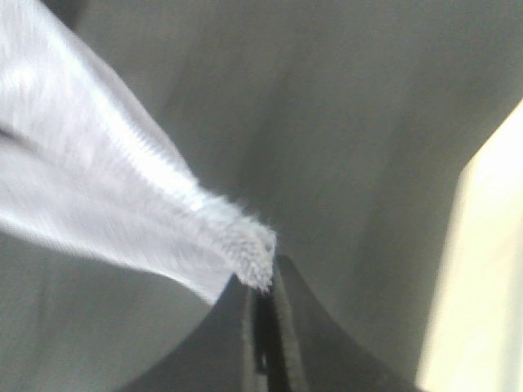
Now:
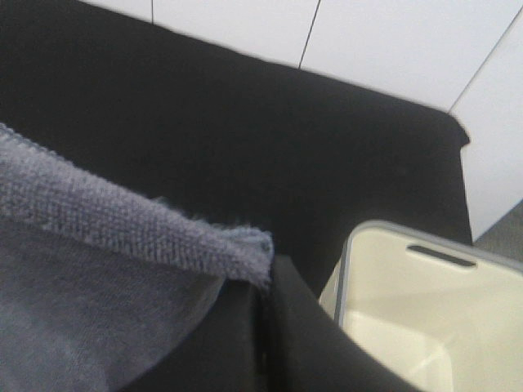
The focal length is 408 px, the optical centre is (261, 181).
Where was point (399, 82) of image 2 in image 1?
out of view
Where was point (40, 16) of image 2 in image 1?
out of view
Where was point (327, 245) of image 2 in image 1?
[489, 83]
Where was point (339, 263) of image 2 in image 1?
out of view
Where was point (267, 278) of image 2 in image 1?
on the gripper
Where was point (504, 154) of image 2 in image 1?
out of view
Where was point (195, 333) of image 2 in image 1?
on the gripper
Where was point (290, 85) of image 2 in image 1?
out of view
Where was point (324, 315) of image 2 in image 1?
on the gripper
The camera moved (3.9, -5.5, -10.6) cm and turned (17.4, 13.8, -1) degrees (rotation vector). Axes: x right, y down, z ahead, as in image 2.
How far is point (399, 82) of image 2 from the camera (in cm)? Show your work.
Match in image 1: out of view, so can't triangulate
Depth: about 87.6 cm
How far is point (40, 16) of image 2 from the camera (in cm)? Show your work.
Match in image 1: out of view, so can't triangulate
Depth: about 87.2 cm
